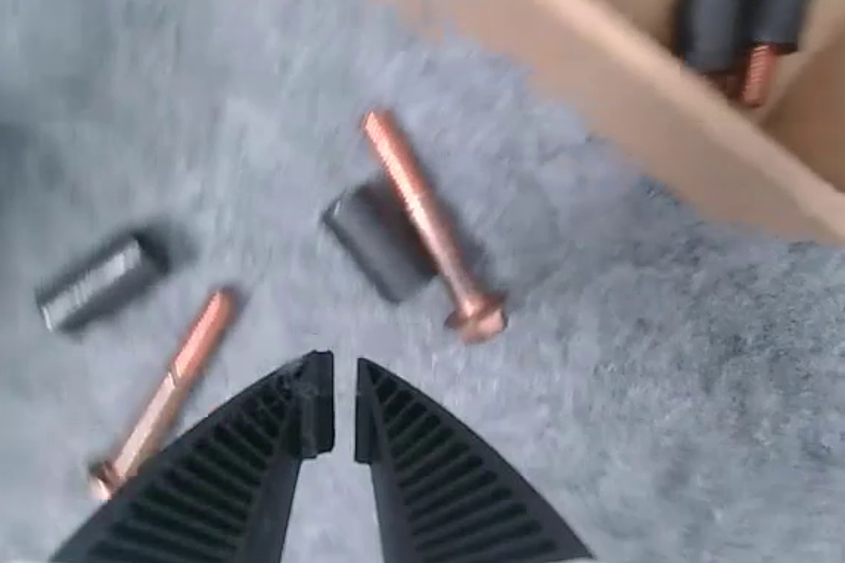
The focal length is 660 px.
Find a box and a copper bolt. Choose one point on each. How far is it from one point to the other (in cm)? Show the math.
Box: at (590, 28), depth ≈ 13.0 cm
Copper bolt: at (480, 319), depth ≈ 19.3 cm
Offset across the image ≈ 6.3 cm
Depth offset = 19.3 − 13.0 = 6.3 cm
Straight-line distance = √(offset across the image² + depth offset²) = √(6.3² + 6.3²) = 8.9 cm
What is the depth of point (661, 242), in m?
0.21
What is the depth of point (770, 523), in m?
0.23
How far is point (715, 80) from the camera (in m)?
0.20
